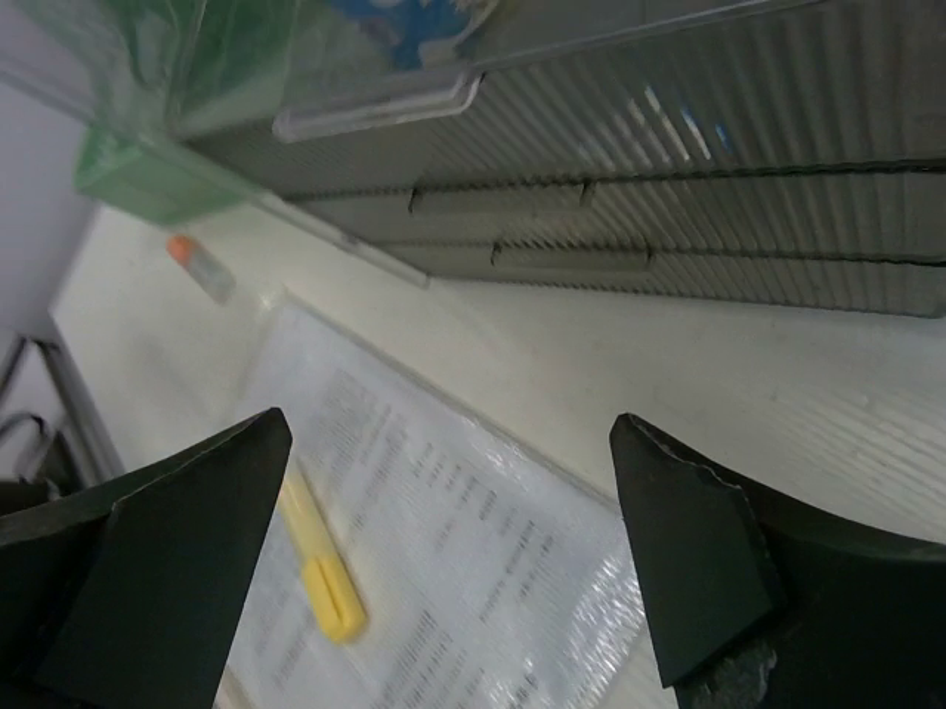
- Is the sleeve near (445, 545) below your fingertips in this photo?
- Yes.
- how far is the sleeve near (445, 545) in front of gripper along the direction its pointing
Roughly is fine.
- 1 in.
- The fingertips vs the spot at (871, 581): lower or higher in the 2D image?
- Higher.
